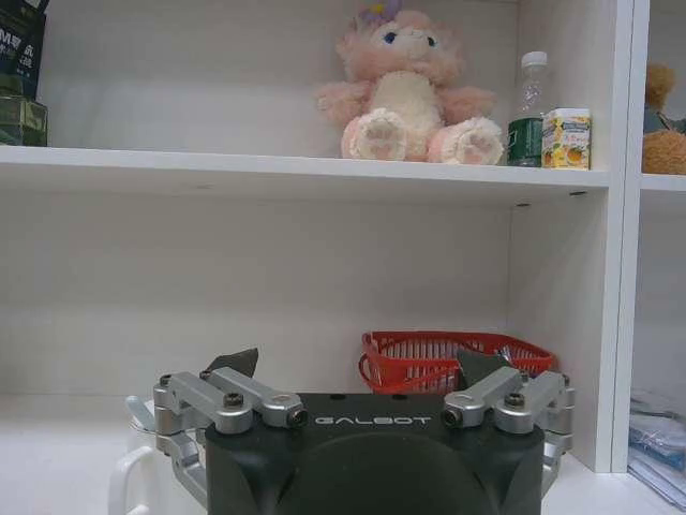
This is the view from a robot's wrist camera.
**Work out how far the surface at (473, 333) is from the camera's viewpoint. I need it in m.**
0.71 m

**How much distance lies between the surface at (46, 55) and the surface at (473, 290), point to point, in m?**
0.79 m

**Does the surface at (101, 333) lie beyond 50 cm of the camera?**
Yes

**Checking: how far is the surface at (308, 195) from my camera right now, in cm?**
62 cm

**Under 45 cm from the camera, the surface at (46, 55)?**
No

